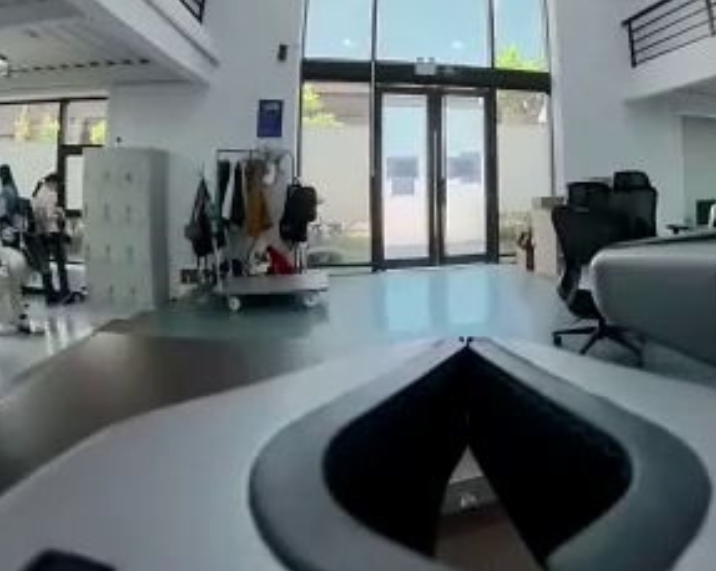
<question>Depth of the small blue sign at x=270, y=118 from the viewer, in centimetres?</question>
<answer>424.4</answer>
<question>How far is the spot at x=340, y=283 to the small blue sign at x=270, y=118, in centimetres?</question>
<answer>213.7</answer>
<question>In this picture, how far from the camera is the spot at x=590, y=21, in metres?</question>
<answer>3.842</answer>
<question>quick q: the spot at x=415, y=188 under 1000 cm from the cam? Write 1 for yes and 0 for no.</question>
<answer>1</answer>
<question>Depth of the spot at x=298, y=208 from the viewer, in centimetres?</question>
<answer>419.6</answer>
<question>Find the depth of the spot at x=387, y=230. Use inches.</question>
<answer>198.9</answer>
